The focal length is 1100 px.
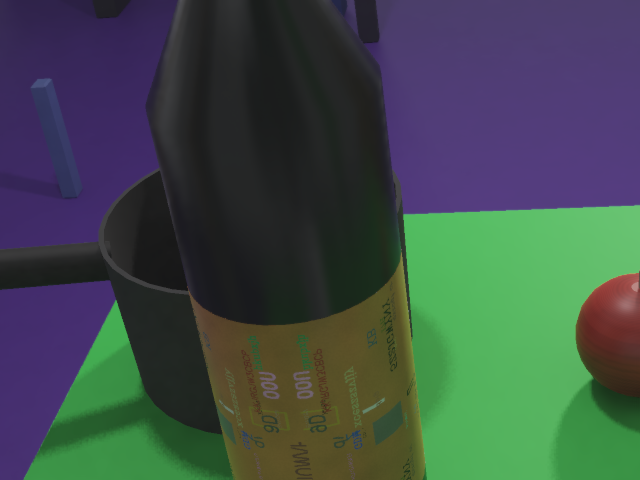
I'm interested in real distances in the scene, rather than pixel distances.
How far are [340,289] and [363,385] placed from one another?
0.158 feet

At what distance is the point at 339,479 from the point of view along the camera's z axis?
1.486ft

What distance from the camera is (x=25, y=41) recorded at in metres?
3.148

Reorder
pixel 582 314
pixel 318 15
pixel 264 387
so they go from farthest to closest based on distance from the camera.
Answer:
pixel 582 314 > pixel 264 387 > pixel 318 15

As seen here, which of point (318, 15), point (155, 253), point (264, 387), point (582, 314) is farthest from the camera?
point (155, 253)

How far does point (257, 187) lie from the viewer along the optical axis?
0.380 metres

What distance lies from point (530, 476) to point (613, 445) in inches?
1.84

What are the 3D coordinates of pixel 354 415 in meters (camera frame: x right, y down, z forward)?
(0.014, 0.070, 0.439)

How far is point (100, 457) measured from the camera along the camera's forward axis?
1.954 feet

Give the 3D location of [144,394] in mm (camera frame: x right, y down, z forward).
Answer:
(-101, 89, 637)

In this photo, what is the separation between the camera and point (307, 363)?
0.420m

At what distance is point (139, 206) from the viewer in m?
0.658

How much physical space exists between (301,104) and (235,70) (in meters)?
0.025

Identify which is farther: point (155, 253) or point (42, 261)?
point (155, 253)

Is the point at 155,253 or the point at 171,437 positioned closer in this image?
the point at 171,437

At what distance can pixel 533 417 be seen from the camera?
57.7 cm

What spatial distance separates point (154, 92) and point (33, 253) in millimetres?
225

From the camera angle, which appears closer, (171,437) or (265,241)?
(265,241)

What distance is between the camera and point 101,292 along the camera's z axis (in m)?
1.967

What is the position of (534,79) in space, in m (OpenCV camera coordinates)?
(0.483, -0.361, 2.478)

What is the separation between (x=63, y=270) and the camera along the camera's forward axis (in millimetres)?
591

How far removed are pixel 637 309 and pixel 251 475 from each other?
21.4cm

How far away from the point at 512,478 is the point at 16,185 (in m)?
1.994
